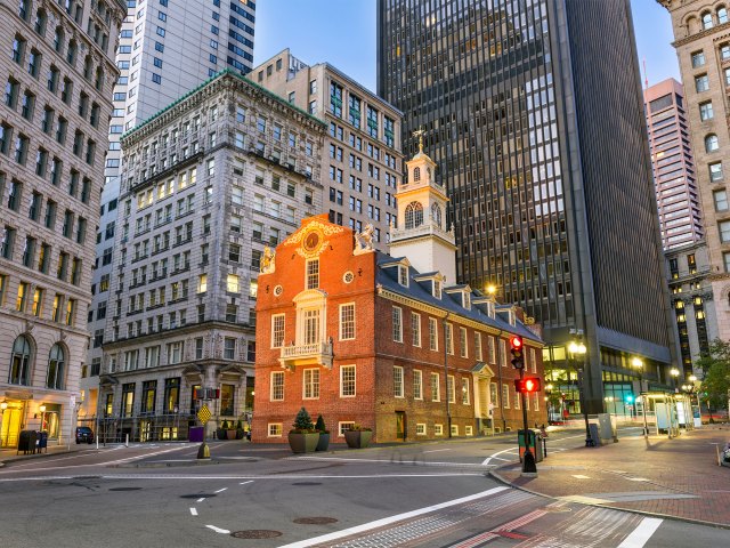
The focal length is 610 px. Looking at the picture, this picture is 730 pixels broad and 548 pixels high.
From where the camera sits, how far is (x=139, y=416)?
6962 cm

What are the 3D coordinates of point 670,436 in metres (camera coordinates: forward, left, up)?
(40.69, -20.28, -10.80)

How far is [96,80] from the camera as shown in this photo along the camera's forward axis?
172 ft

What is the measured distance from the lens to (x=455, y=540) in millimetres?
10000

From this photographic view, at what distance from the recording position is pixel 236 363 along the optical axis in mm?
65125

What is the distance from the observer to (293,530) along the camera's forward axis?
10594 millimetres

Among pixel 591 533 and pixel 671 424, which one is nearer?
pixel 591 533

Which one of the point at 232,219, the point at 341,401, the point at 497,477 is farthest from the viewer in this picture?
the point at 232,219

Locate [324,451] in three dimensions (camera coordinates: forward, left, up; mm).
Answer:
(33062, 2187, -9580)

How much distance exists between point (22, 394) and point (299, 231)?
22126mm

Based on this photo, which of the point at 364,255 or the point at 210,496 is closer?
the point at 210,496

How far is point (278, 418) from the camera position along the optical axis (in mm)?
45219

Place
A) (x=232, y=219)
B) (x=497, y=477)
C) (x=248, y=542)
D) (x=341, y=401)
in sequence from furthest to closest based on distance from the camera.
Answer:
1. (x=232, y=219)
2. (x=341, y=401)
3. (x=497, y=477)
4. (x=248, y=542)

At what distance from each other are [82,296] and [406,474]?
3678 cm

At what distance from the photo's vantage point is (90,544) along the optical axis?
927 cm

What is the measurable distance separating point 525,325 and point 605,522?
58.6 m

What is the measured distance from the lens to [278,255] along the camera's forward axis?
48.5m

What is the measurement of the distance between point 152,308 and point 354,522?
221ft

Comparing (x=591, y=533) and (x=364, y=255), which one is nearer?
(x=591, y=533)

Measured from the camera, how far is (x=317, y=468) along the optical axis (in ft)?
75.7

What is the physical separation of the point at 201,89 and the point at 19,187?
35.2 metres

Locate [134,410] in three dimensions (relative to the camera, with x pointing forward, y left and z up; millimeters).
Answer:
(71250, 26885, -15866)

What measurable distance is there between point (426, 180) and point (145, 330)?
38963 millimetres
